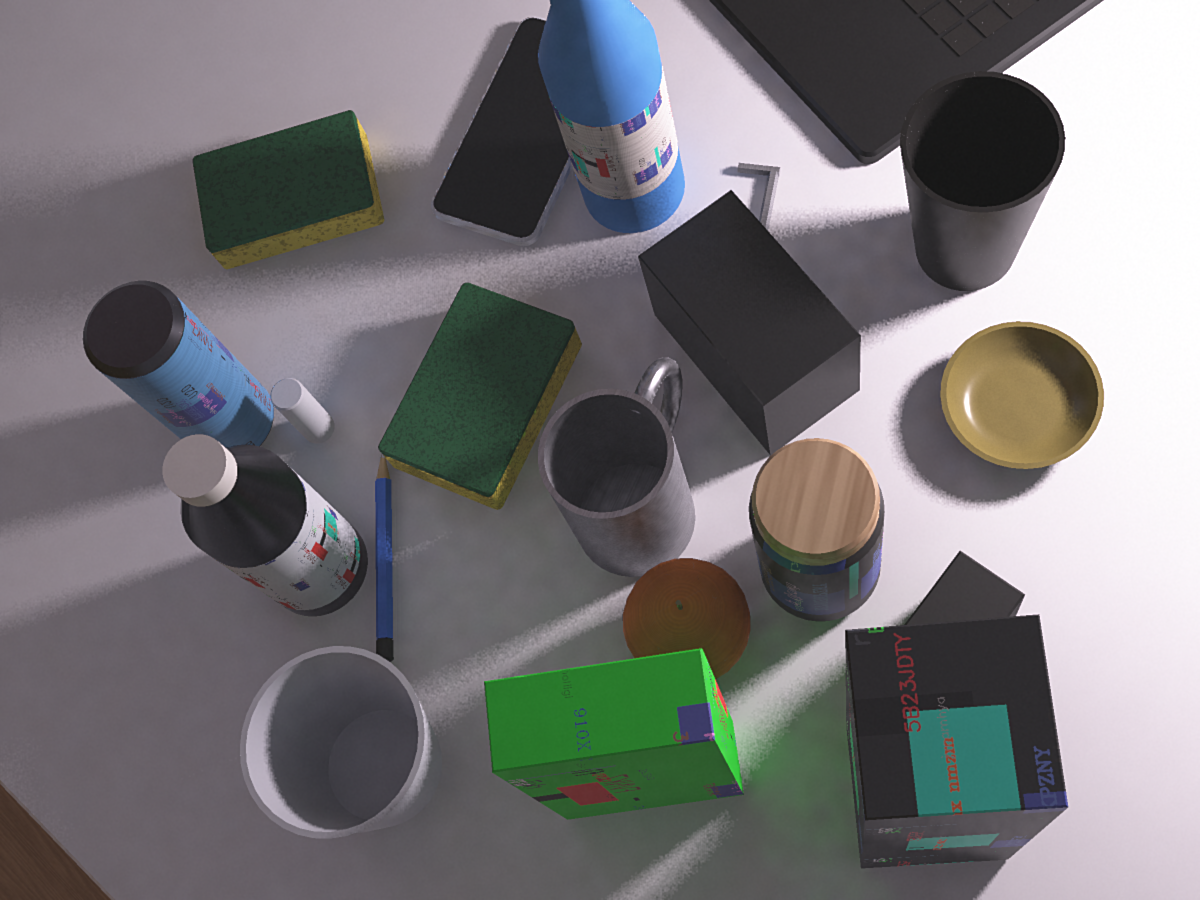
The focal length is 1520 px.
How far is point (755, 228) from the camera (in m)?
0.779
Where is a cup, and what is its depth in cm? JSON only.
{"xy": [339, 745], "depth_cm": 79.4}
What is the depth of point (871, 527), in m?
0.675
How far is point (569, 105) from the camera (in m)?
0.756
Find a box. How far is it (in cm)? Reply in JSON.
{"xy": [615, 735], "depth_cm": 60.2}
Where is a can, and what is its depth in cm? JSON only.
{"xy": [175, 366], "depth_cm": 75.2}
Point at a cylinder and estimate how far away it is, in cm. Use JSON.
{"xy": [302, 410], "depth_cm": 81.7}
